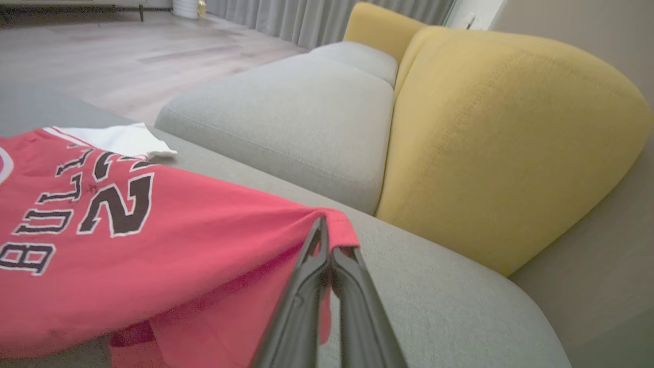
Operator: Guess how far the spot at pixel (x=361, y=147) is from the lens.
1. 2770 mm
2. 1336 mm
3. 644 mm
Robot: 3
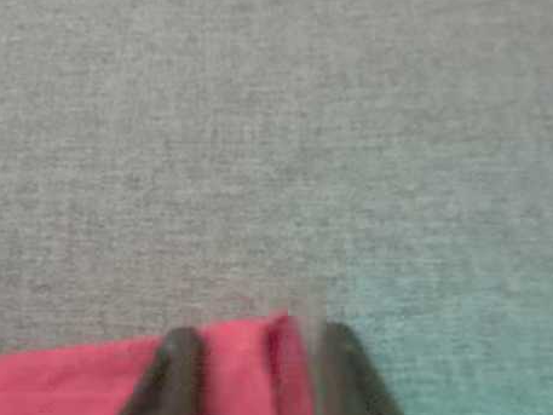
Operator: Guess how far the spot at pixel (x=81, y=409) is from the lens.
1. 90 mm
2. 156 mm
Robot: 1
